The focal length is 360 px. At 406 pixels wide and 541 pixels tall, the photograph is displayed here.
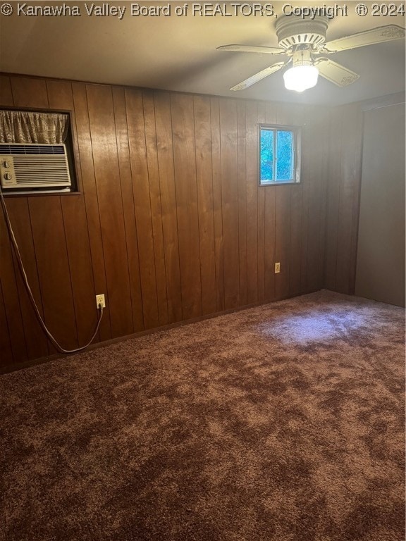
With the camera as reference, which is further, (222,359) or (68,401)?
(222,359)

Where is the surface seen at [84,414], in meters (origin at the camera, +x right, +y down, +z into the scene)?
(-0.72, 0.88, 2.22)

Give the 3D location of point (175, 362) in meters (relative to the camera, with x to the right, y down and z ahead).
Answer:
(-0.21, 0.72, 2.83)

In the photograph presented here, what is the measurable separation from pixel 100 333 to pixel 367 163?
3283 mm

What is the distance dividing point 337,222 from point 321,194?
0.39 meters

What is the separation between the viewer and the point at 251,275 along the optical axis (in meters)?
3.98

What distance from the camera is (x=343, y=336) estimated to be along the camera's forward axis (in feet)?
10.4

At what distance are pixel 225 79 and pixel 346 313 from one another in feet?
8.26

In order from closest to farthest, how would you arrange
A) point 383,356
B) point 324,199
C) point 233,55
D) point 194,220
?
point 233,55, point 383,356, point 194,220, point 324,199

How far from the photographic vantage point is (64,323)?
296 centimetres

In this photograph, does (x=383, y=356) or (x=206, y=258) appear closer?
(x=383, y=356)

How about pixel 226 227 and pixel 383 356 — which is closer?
pixel 383 356

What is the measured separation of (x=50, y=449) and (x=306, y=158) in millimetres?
3701

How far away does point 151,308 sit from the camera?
3.38 meters

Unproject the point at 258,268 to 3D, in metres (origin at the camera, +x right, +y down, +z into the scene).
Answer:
(0.62, -0.03, 4.02)

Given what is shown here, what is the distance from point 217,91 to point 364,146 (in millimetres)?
1811

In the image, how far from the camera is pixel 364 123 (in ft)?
12.7

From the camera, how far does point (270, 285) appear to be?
416cm

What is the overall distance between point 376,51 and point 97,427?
285cm

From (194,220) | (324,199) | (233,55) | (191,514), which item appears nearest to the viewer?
(191,514)

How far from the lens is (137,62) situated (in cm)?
233

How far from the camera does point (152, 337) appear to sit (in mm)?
3320

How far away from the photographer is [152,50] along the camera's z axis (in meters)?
2.13
